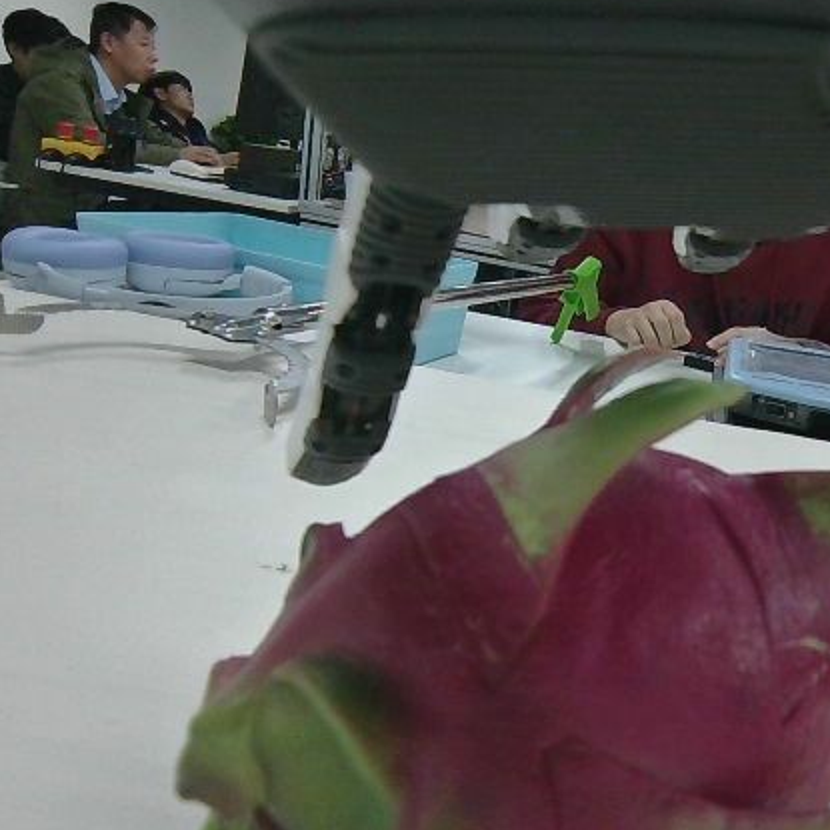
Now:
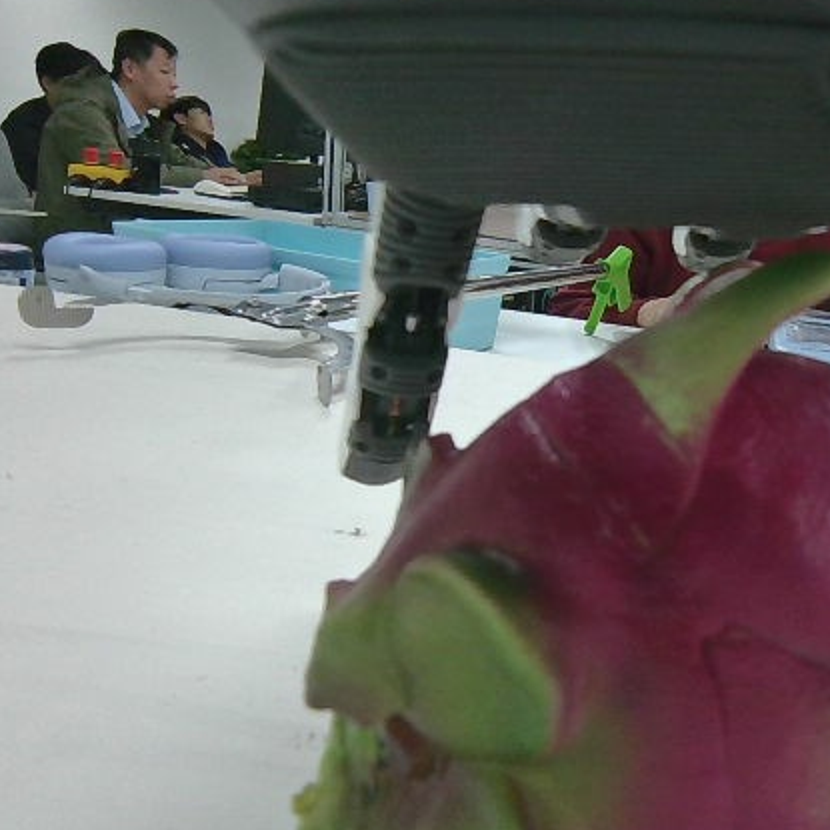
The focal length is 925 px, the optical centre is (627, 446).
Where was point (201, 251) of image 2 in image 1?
[162, 250]
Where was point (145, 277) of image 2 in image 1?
[104, 274]
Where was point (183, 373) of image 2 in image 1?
[130, 385]
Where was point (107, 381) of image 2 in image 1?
[53, 392]
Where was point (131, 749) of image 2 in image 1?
[33, 796]
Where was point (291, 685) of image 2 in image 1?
hidden
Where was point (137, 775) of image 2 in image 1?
[36, 824]
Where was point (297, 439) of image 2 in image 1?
[237, 462]
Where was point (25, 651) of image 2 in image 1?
out of view
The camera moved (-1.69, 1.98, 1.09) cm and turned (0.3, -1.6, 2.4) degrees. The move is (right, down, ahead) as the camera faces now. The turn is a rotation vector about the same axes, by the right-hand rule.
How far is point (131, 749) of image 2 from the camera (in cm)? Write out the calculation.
Same point in image 1: (33, 796)
Lens distortion: small
Corrected for the turn = (33, 796) rotated by (-0.3, 1.6, -2.4) degrees = (83, 819)
Disparity in y = 819 - 749 = 70 px
Pixels from centre = 819 - 446 = 373 px
Depth = (focal length * move down - pixels from centre * move ahead) / disparity = (925 * 1.98 - 373 * 1.09) / 70 = (1831.5 - 406.57) / 70 = 1424.93 / 70 = 20.4 cm
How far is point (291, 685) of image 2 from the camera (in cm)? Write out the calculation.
Same point in image 1: hidden, so can't triangulate
Depth ≈ 22.4 cm
